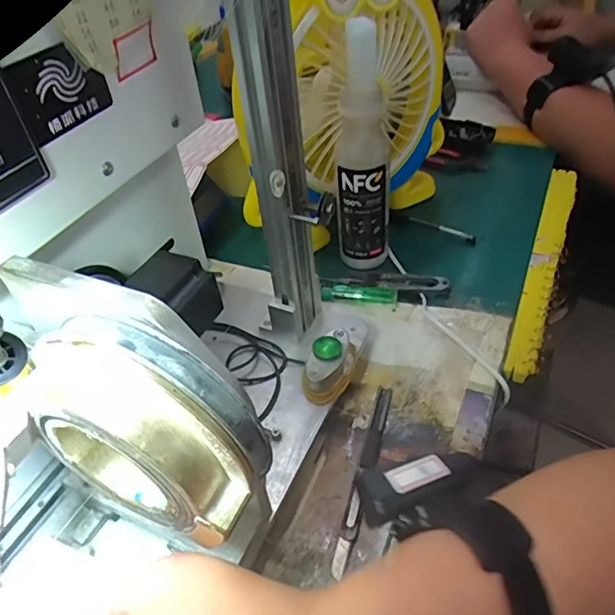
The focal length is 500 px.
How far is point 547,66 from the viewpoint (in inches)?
26.57

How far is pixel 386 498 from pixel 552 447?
3.419ft

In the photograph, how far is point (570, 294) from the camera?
1117 millimetres

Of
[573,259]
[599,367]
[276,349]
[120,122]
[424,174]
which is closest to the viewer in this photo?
[120,122]

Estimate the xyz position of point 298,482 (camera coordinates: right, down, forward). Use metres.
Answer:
(-0.007, 0.128, 0.364)

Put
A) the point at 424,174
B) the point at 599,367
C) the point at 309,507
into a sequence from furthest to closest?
the point at 599,367, the point at 424,174, the point at 309,507

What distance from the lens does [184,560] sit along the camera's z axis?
23.7 centimetres

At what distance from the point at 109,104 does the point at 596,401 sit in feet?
4.863

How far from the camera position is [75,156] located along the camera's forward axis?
0.283 meters

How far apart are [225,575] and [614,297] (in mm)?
1095

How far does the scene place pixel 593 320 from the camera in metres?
1.172

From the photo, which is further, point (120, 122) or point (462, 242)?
point (462, 242)

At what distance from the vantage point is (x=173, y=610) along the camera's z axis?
209 millimetres

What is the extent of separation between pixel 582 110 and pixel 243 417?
2.175ft

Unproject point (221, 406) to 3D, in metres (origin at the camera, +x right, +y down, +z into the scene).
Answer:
(-0.036, 0.041, 0.205)

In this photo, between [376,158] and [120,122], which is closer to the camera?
[120,122]

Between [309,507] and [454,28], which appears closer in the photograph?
[309,507]

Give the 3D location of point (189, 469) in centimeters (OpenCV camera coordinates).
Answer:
(-4.7, 6.5, 20.0)

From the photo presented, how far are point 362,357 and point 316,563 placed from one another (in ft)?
0.572

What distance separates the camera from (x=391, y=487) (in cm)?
28.5

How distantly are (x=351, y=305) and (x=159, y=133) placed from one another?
0.783ft

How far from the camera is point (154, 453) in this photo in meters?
0.192

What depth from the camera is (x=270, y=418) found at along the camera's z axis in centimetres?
38.6
